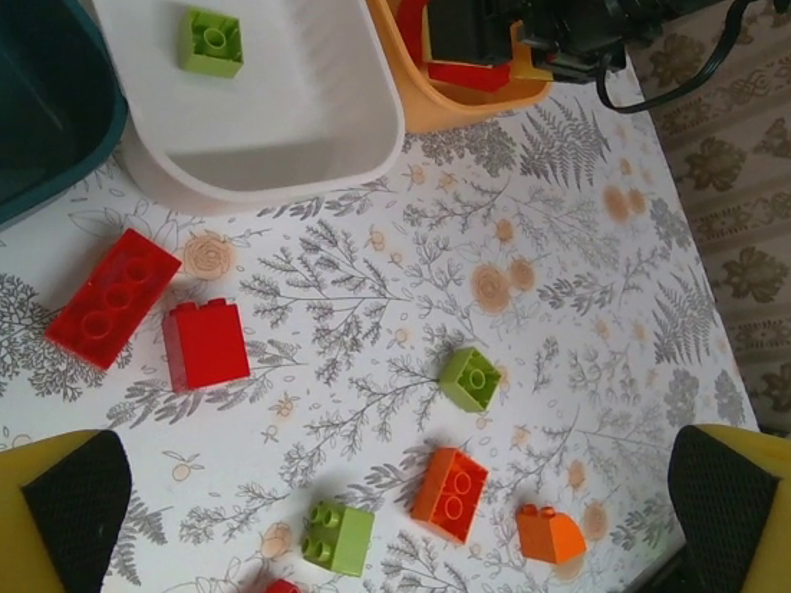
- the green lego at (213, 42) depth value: 34 centimeters
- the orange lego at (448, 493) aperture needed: 4 centimeters
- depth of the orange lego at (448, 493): 35 centimeters
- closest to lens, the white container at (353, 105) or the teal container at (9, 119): the teal container
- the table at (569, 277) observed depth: 50 centimeters
